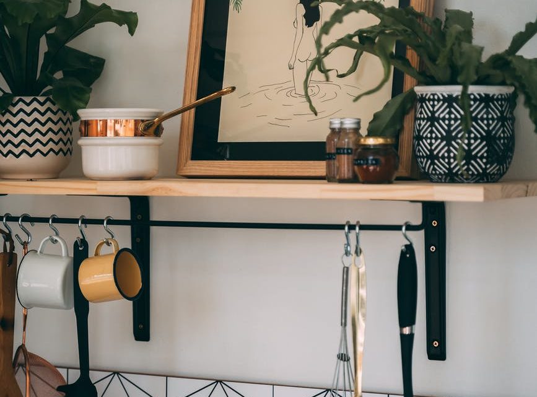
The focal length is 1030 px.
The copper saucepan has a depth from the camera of 147 centimetres.
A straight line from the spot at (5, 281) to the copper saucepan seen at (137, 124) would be 35 centimetres long.
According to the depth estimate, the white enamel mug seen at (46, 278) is 152 centimetres from the camera.
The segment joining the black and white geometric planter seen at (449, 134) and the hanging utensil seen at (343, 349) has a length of 41 centimetres.
